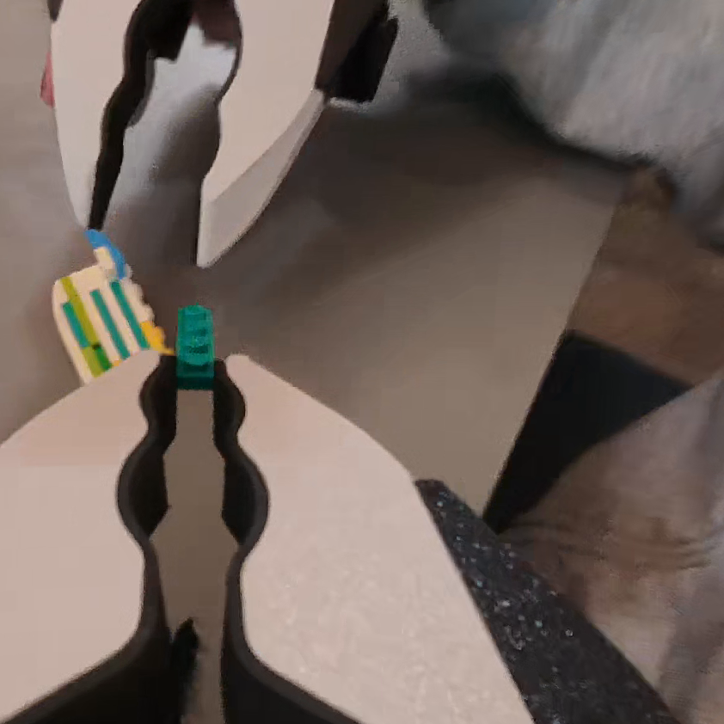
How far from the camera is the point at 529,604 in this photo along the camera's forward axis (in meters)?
0.08

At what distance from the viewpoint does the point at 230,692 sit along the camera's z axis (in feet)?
0.23

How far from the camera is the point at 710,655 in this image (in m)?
0.21

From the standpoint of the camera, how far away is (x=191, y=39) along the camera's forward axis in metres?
0.30

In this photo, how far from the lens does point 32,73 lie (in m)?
0.27

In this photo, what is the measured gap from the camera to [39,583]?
0.230ft

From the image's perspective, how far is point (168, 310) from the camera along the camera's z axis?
0.22 m

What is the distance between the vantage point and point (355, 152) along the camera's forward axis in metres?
0.28
